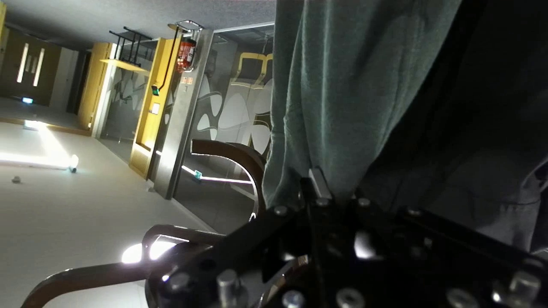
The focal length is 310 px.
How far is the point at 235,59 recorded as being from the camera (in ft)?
14.73

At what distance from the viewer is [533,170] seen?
239 mm

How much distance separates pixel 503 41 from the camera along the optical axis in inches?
10.46

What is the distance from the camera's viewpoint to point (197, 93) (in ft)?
15.53

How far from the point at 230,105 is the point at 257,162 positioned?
4.11 meters

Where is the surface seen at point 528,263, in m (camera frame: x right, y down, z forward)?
(0.078, 0.033, 0.095)

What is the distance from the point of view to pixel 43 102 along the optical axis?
6.61 m

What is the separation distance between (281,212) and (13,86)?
829.1cm

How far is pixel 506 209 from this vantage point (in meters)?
0.24

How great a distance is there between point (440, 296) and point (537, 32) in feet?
0.93

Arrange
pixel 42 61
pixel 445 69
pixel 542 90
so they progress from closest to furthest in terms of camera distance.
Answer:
pixel 542 90 → pixel 445 69 → pixel 42 61

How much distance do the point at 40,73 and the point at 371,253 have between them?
323.84 inches

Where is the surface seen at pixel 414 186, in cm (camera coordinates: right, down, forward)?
(13.2, 3.0, 29.2)

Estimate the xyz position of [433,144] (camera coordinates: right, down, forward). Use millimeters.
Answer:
(149, -10, 289)

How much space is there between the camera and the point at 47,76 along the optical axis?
6548mm

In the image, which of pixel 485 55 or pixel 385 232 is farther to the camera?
pixel 485 55

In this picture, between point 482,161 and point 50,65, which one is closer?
point 482,161

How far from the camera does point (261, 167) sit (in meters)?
0.41

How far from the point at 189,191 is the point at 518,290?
4812mm

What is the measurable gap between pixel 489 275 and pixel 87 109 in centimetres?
777.7

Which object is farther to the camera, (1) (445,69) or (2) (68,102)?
(2) (68,102)

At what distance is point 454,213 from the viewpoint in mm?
265

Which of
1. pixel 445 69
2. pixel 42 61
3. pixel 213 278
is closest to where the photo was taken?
pixel 213 278
